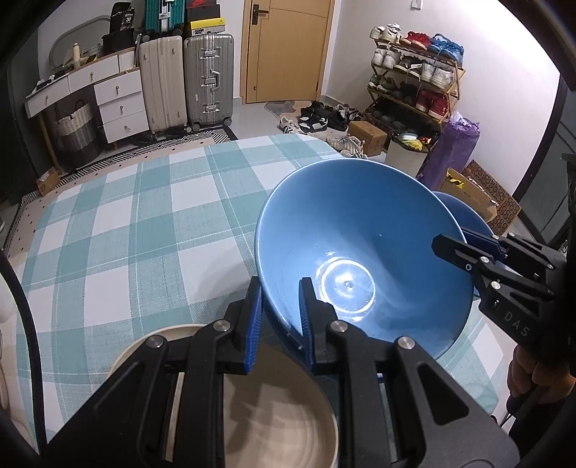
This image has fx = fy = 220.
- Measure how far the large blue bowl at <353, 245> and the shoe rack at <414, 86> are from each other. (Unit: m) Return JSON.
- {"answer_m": 1.932}
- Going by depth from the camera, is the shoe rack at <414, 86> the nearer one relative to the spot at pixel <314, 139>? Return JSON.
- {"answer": false}
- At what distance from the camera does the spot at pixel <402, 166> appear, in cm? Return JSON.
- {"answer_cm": 131.7}
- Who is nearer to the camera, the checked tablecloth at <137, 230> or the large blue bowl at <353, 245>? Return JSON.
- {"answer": "large blue bowl"}
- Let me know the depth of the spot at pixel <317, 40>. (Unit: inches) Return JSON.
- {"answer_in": 79.4}
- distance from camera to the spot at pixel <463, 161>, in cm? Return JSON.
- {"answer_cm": 124.0}
